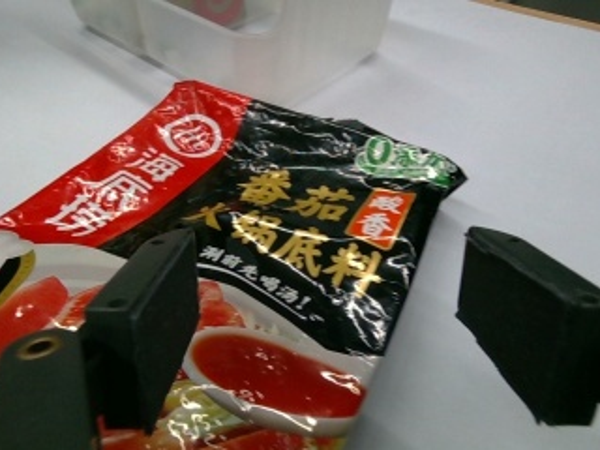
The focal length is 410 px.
What's the range from the camera to pixel (497, 285)?
1) 25.9 centimetres
2) 14.7 centimetres
3) 45.7 centimetres
4) 8.4 centimetres
4)
Can you tell how far pixel (113, 36) is from the camera?
1) 15.0 centimetres
2) 29.5 centimetres
3) 58.1 centimetres
2)
how far away is pixel (231, 122) from the camera in this shot
1) 39.1 centimetres
2) 19.2 centimetres
2)
How far is pixel (30, 74) from where the picture was taken?
1) 13.0 centimetres
2) 27.5 centimetres
2)
Depth to pixel (10, 27), please.
1) 32.1 centimetres
2) 57.3 centimetres
1)
From this vantage point, how far off is pixel (542, 368)?
1) 15.7 centimetres
2) 7.2 centimetres
3) 34.4 centimetres
2)
